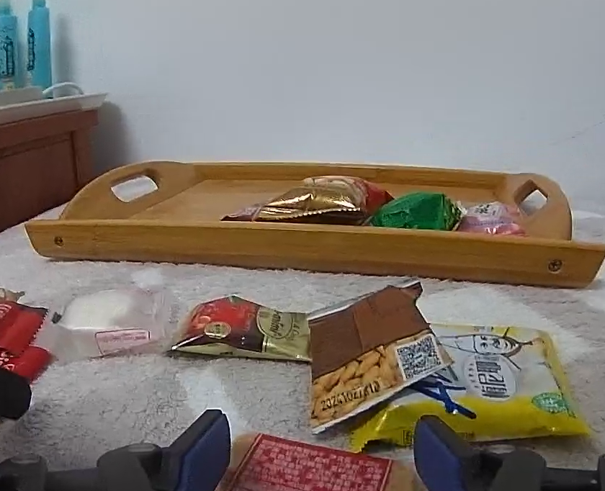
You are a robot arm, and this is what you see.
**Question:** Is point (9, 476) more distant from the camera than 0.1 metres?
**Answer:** No

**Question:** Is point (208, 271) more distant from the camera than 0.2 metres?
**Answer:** Yes

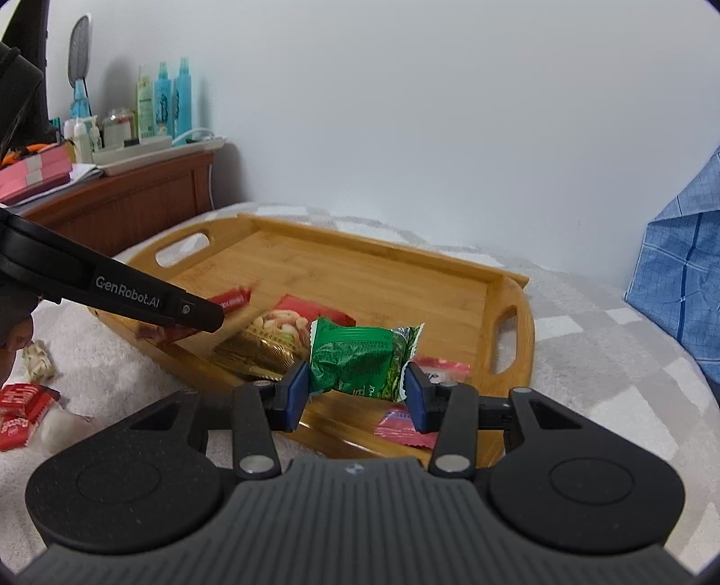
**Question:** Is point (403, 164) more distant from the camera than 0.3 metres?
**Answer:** Yes

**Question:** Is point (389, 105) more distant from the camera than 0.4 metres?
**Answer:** Yes

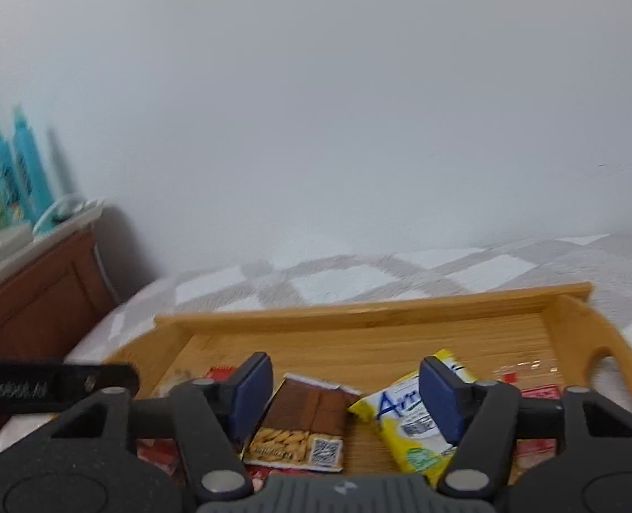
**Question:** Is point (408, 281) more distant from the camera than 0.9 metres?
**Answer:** No

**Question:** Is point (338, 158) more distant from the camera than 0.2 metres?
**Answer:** Yes

